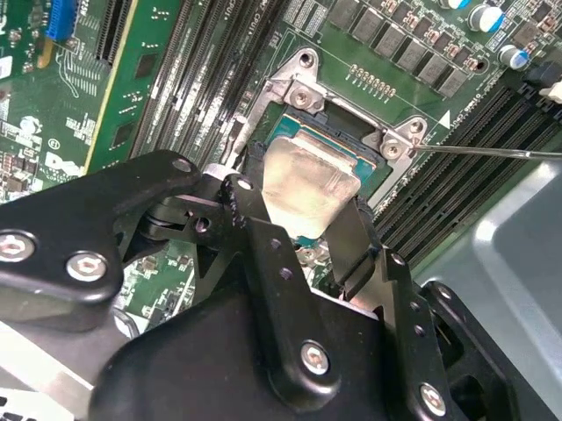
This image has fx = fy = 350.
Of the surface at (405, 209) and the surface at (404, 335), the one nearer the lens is the surface at (404, 335).
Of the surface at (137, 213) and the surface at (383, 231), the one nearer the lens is the surface at (137, 213).
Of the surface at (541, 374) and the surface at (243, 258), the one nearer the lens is the surface at (243, 258).
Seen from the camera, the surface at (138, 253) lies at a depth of 9.4 cm.
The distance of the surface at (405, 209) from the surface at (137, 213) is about 13.1 cm.
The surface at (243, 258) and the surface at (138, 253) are 3.1 cm apart.
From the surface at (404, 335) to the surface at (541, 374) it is 8.8 cm.
